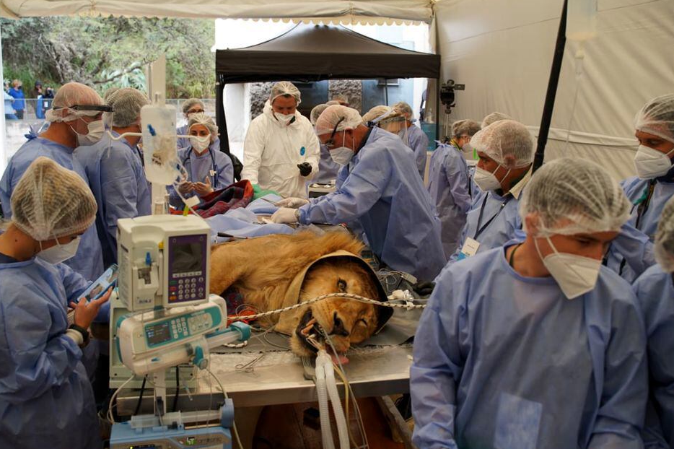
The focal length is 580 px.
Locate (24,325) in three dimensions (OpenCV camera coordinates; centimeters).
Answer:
(-108, 35, 201)

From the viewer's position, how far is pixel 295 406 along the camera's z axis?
154 inches

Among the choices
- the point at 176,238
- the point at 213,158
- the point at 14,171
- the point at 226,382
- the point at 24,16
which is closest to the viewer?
the point at 176,238

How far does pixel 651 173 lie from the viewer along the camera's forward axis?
2.71 m

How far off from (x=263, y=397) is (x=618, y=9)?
171 inches

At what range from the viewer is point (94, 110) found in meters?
3.38

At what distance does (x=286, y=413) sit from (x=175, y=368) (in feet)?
6.15

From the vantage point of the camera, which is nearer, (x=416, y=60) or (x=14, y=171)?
(x=14, y=171)

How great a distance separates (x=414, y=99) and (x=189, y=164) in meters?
5.12

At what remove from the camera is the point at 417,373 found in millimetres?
1885

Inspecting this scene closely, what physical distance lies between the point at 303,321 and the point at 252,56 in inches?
215

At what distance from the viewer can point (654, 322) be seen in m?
1.74

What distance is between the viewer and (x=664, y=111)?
265cm

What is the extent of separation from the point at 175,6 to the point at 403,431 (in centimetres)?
681

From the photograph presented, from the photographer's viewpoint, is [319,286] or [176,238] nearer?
[176,238]

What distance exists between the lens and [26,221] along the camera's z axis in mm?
2057

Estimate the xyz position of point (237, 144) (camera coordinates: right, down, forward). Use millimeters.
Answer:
(-1747, -1407, 10141)

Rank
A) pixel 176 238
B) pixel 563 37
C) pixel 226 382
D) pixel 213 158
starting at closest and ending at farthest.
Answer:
pixel 176 238 → pixel 226 382 → pixel 563 37 → pixel 213 158

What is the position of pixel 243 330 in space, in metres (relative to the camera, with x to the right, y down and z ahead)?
(-0.33, 0.37, 2.03)

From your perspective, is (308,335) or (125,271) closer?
(125,271)

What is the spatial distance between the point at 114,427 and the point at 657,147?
256cm

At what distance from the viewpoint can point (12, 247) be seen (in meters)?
2.12

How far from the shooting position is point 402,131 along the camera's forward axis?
280 inches
